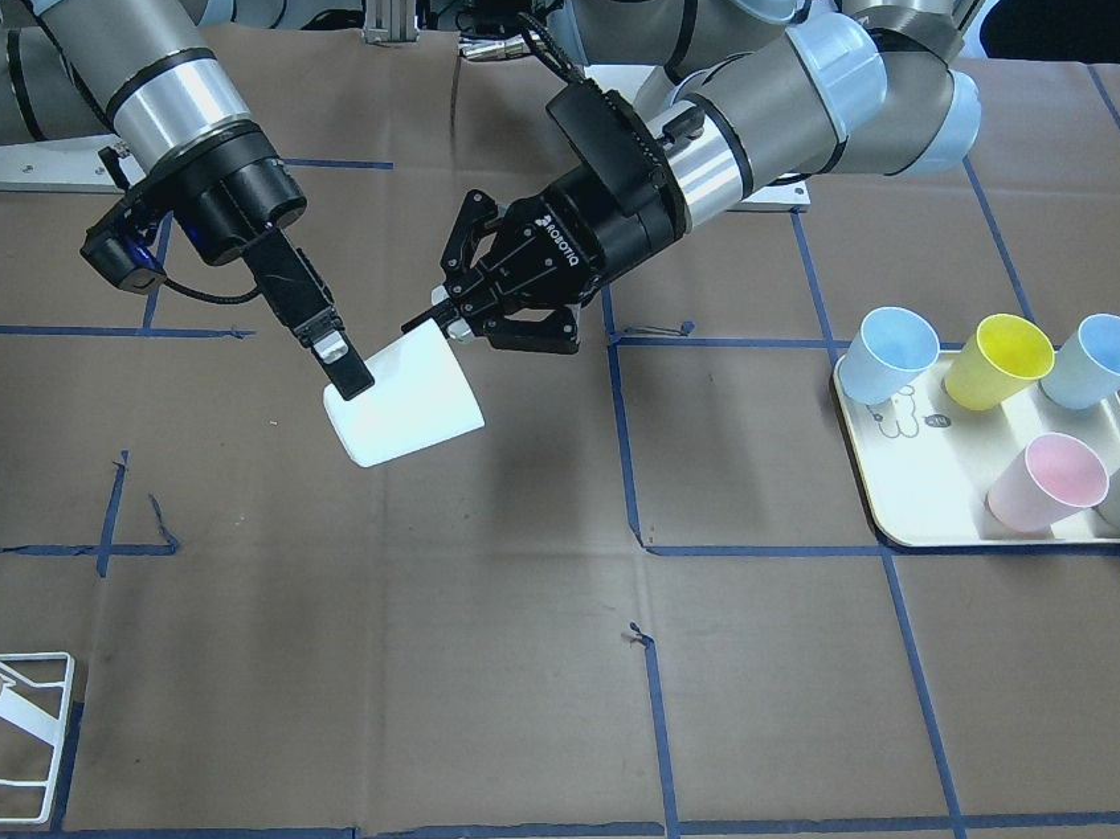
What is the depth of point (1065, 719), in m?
0.805
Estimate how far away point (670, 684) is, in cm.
80.5
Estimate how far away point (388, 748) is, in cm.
76.6
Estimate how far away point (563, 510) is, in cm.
88.3
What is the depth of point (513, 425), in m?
0.924
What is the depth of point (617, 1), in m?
0.912
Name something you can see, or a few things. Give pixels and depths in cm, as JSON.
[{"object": "yellow cup", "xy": [1002, 356], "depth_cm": 94.0}, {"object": "pink cup", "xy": [1055, 475], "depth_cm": 88.1}]
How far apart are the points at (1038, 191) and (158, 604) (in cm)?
111.5
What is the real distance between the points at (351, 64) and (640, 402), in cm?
58.1
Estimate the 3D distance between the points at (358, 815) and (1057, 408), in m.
0.806
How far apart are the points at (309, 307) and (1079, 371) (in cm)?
81.2
